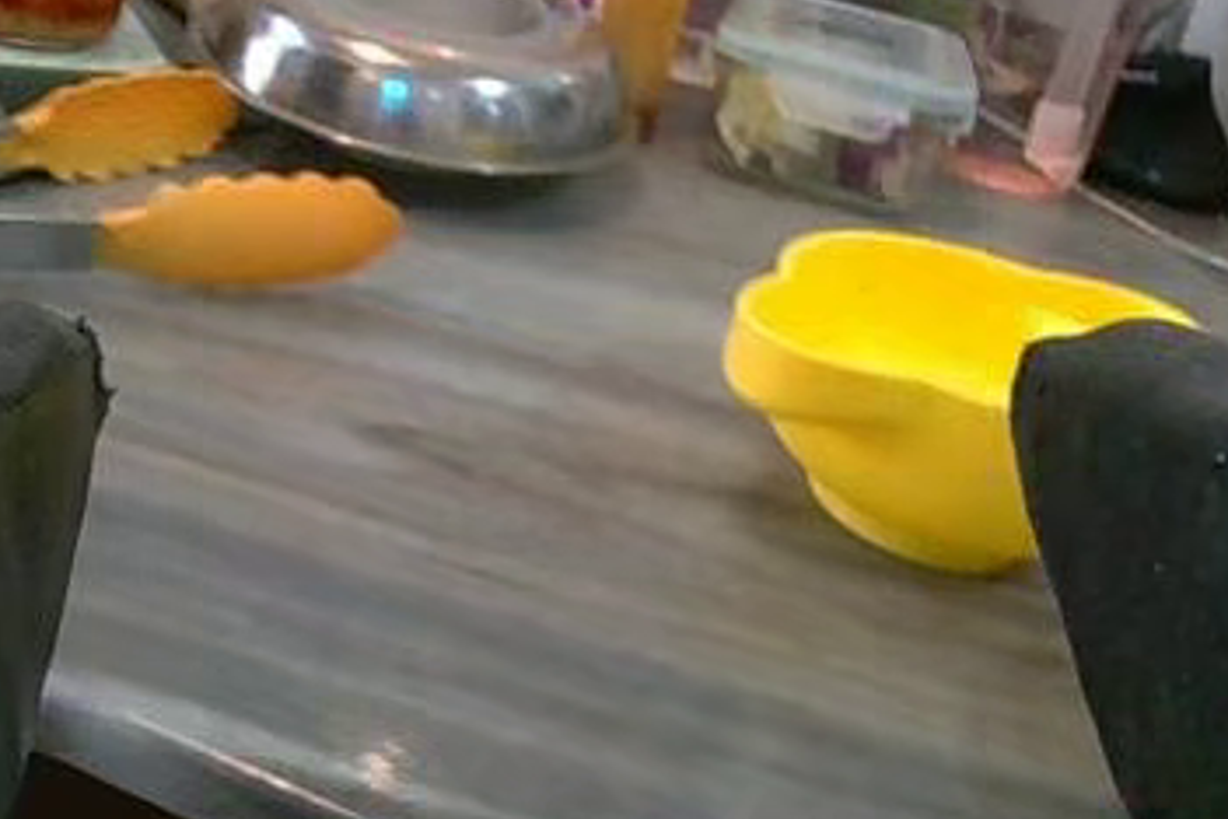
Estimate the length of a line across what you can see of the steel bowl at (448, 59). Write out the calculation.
True size ≈ 16.0 cm
Endpoints: (196, 28), (616, 81)
Size in pixels = √((616 − 196)² + (81 − 28)²) = 423 px
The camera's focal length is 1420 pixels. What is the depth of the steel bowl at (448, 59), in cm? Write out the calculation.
Distance from the camera = focal length × true size / size in pixels = 1420 × 16.0 / 423 = 53.7 cm
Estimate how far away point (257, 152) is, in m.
0.518
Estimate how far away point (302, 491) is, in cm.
32.6
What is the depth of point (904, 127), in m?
0.575
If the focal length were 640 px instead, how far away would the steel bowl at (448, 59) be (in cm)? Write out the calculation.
Distance from the camera = focal length × true size / size in pixels = 640 × 16.0 / 423 = 24.2 cm
